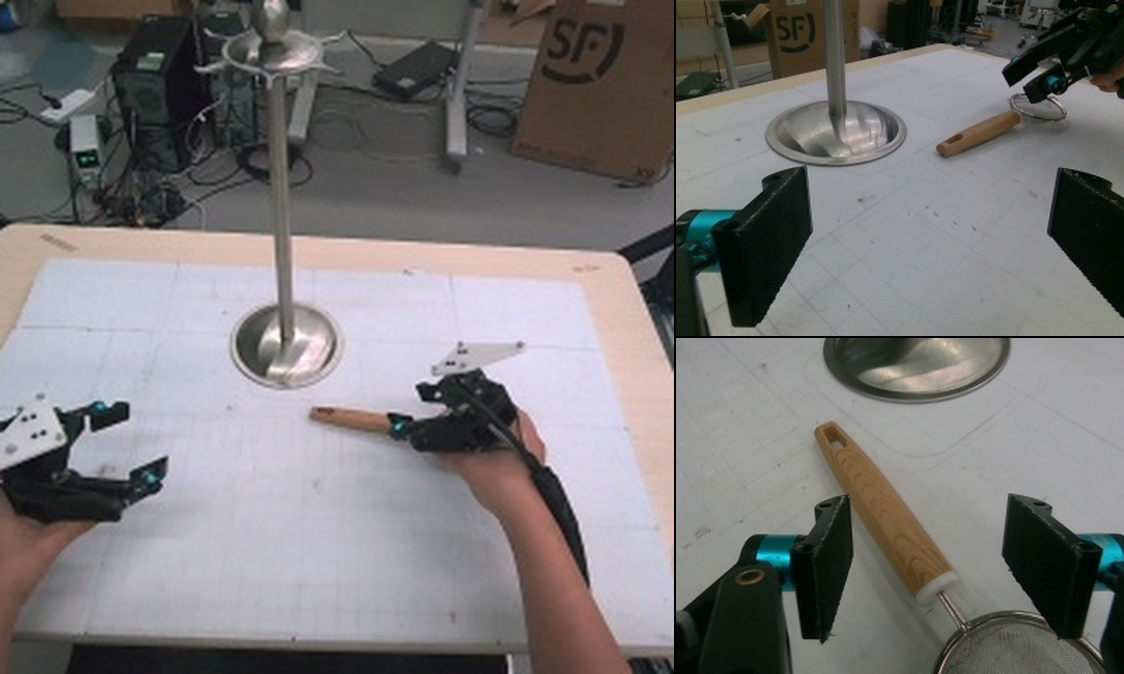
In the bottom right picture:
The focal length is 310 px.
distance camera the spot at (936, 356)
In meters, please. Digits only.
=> 0.219
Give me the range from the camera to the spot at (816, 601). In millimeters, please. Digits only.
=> 68
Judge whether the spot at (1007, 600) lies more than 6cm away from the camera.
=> Yes
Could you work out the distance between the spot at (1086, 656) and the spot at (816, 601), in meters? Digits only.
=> 0.112
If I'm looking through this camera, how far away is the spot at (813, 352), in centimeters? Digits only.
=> 24.5
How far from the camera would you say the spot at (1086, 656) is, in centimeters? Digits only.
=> 12.0
